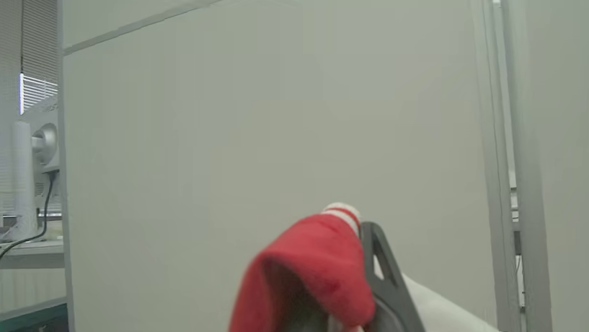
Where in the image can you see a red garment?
(299, 276)

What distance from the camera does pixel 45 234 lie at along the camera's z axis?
112.3 centimetres

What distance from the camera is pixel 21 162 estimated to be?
1130 millimetres

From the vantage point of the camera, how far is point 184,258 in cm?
75.9

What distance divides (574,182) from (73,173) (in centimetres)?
103.8

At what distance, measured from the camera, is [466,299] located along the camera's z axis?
1.650ft

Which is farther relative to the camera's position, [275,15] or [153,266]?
[153,266]

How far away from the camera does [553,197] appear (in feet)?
1.52

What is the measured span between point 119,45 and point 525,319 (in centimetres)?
97.4

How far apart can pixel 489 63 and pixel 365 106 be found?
0.20 meters

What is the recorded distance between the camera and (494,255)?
49.6cm

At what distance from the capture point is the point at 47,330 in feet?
4.34

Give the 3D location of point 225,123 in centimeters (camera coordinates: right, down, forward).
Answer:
(-13.1, -8.0, 72.9)

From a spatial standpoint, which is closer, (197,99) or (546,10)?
(546,10)

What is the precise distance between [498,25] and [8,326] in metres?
1.63

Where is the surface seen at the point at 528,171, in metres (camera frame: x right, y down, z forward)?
(0.347, 0.006, 0.484)

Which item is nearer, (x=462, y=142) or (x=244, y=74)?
(x=462, y=142)

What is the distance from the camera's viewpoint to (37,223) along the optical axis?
3.699 feet
